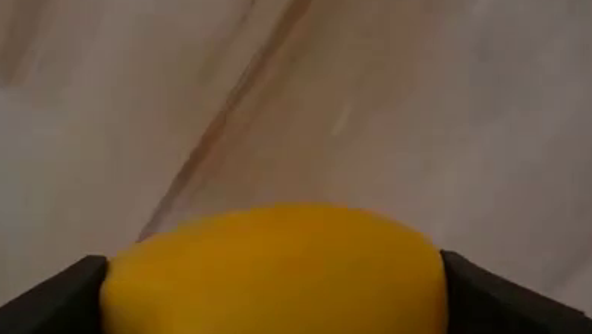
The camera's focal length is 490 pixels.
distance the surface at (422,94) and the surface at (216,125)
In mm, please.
67 millimeters
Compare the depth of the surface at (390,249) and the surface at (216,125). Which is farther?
The surface at (216,125)
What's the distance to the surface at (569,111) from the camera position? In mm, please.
168 millimeters
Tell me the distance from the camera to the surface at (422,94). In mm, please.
164 millimeters
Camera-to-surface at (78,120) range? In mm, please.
161 millimeters
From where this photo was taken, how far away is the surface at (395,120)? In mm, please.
166 millimeters
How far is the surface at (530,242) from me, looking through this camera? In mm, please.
183 millimeters
